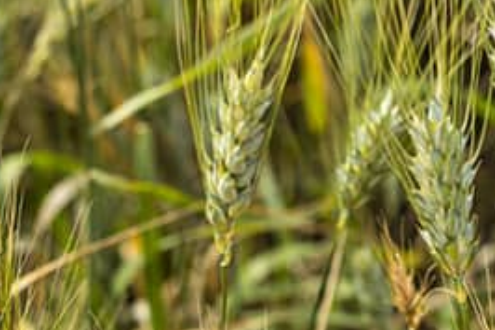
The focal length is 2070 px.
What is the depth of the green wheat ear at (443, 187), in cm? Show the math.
Edge pixels: (439, 95), (445, 276)
Real span ≈ 5.0 cm
Span in pixels = sqrt((445 - 439)^2 + (276 - 95)^2) = 181 px
Depth = focal length * real span / span in pixels = 2070 * 5.0 / 181 = 57.2 cm
